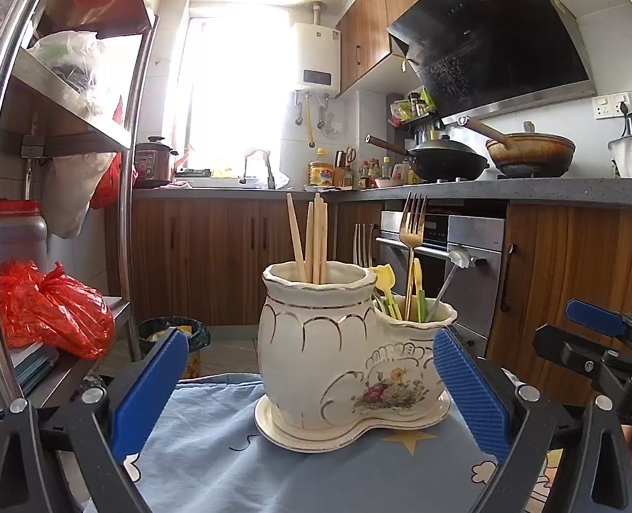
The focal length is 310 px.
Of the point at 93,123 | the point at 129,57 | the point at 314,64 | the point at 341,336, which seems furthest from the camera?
the point at 314,64

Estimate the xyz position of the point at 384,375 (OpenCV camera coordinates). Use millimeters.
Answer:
(52, 90, 215)

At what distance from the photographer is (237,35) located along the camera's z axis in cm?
184.5

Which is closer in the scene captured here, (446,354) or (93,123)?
(446,354)

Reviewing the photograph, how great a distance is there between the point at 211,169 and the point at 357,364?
6.681ft

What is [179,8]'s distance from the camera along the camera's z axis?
1475mm

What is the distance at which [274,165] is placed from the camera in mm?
1985

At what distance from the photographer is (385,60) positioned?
1.350 meters

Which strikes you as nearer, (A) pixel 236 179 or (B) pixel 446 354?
(B) pixel 446 354

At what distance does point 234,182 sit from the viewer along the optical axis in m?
1.855

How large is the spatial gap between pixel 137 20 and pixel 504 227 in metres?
1.076

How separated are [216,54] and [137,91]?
65.38 inches

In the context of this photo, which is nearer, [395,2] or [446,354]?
[446,354]

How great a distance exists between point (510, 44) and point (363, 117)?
117.9 cm

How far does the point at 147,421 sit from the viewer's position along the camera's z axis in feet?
0.231

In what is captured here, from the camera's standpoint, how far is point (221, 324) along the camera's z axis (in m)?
1.507

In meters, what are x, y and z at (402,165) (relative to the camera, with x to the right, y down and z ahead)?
(0.523, -0.548, 1.742)

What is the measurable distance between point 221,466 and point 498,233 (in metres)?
0.677

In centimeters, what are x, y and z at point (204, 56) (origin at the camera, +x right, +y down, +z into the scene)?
(-82.9, -150.1, 182.5)

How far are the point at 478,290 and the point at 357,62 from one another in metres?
1.618

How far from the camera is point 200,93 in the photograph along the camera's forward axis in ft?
6.136

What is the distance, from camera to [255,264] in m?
1.513

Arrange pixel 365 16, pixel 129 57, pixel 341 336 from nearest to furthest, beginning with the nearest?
pixel 341 336, pixel 129 57, pixel 365 16
